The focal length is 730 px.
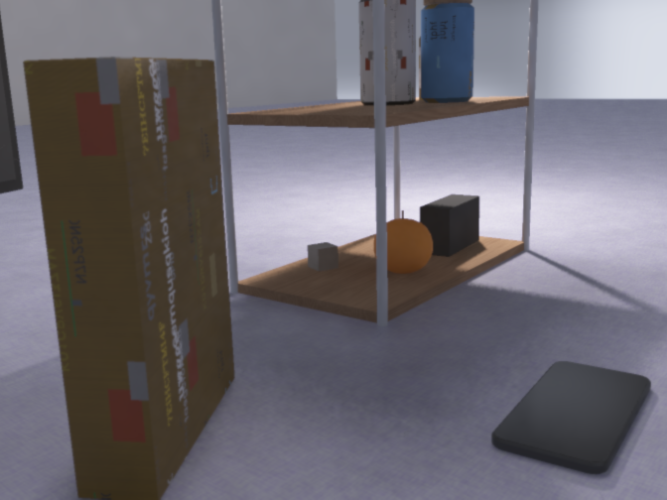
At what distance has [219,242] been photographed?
55.8 centimetres

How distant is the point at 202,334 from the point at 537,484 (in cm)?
24.2

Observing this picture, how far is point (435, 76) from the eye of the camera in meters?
0.86

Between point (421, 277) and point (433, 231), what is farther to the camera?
point (433, 231)

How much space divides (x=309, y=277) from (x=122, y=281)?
46.4cm

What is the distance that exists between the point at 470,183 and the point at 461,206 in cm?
65.4

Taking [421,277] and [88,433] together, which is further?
[421,277]

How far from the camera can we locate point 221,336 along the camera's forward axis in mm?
564

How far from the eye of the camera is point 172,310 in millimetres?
452

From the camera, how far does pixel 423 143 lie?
242.0 centimetres

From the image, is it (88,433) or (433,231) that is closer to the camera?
(88,433)

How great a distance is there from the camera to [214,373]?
1.789 ft

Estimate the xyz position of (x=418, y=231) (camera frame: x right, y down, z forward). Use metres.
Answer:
(0.096, -0.021, 0.830)

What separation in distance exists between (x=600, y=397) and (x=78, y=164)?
0.40 meters

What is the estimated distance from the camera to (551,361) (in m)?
0.62

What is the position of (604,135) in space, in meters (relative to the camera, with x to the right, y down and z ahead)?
(0.914, -0.386, 2.480)

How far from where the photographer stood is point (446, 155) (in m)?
2.08
